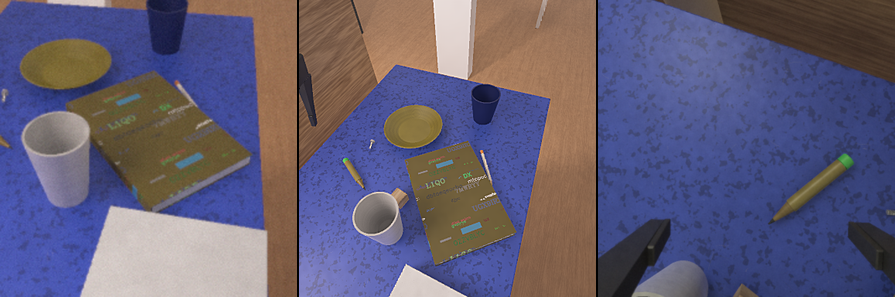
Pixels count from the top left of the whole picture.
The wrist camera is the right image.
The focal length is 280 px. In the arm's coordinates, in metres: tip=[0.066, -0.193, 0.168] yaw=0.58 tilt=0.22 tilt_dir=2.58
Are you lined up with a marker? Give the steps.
Marker: at (814, 186)
Where the gripper would land: (760, 187)
Offset right in the picture ≈ 0.055 m
Offset up in the picture ≈ 0.004 m
Picture right, in the arm's axes = (cos(yaw), sin(yaw)) = (cos(0.58), sin(0.58)) = (0.836, 0.548)
Picture up, in the arm's axes = (-sin(yaw), cos(yaw)) = (-0.548, 0.836)
Move = offset right * picture right + offset up * picture up = 0.055 * (0.836, 0.548) + 0.004 * (-0.548, 0.836) = (0.044, 0.033) m
Target = tip + move = (0.066, -0.193) + (0.044, 0.033) = (0.110, -0.160) m
Length of the move = sqrt(0.044^2 + 0.033^2) = 0.055 m
Lined up (within 0.02 m)? 0.055 >= 0.02, so no
